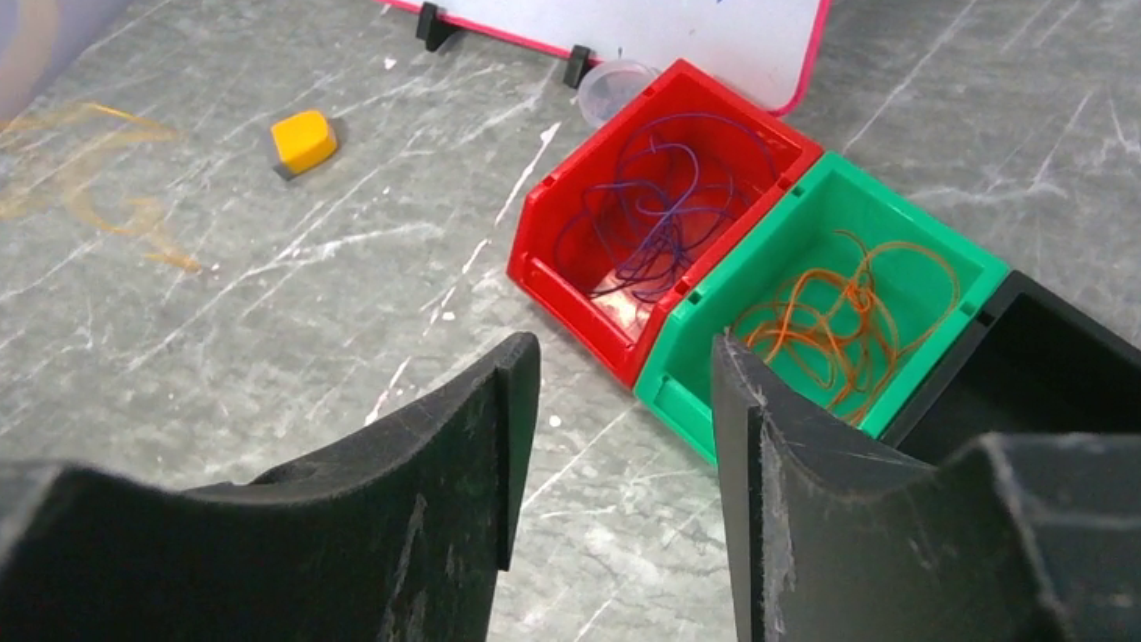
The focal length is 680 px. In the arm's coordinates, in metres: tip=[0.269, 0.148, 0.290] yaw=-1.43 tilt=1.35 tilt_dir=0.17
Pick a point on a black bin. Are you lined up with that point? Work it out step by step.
Black bin: at (1035, 375)
Going straight down, the gripper lands at: (702, 515)
Error right in the picture ≈ 0.198 m
Error up in the picture ≈ 0.072 m
Picture right, in the arm's axes = (cos(yaw), sin(yaw)) = (cos(-1.43), sin(-1.43)) = (0.140, -0.990)
Picture up, in the arm's axes = (-sin(yaw), cos(yaw)) = (0.990, 0.140)
Move = error right × picture right + error up × picture up = 0.198 × (0.140, -0.990) + 0.072 × (0.990, 0.140) = (0.099, -0.186) m
Target = tip + move = (0.269, 0.148) + (0.099, -0.186) = (0.368, -0.038) m
Distance to move = √(0.099² + (-0.186)²) = 0.211 m
Lined up (within 0.02 m)? 0.211 ≥ 0.02, so no
